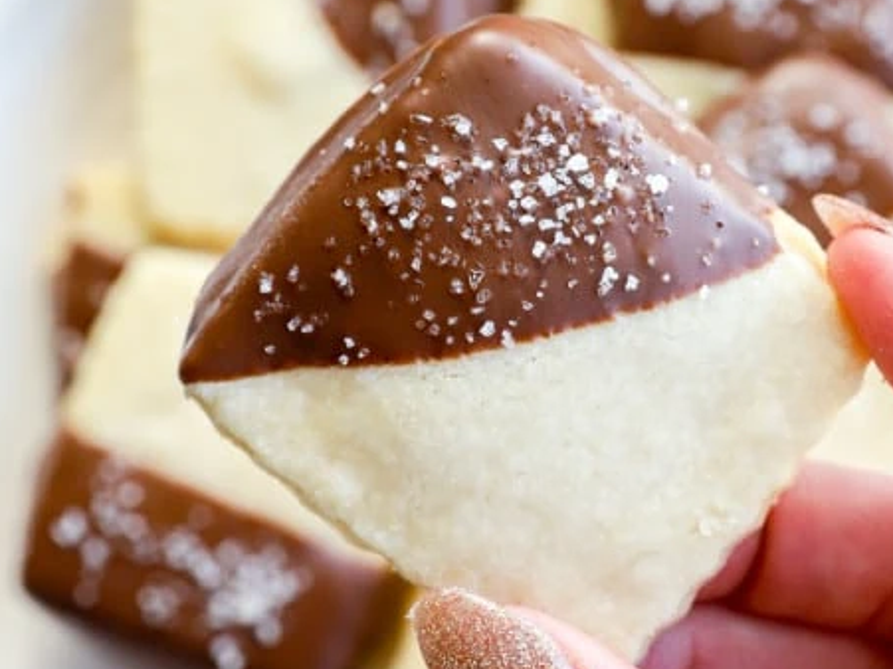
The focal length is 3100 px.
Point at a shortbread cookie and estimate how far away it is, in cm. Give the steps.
Position in the image: (527, 333)
Edge pixels: (254, 226), (806, 446)
Apparent size = √((806 − 254)² + (446 − 226)²) = 594 px
True size ≈ 5.2 cm
Depth = focal length × true size ÷ apparent size = 3100 × 5.2 ÷ 594 = 27.1 cm
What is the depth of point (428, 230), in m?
0.267
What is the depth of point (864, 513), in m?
0.326
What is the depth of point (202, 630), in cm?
36.3
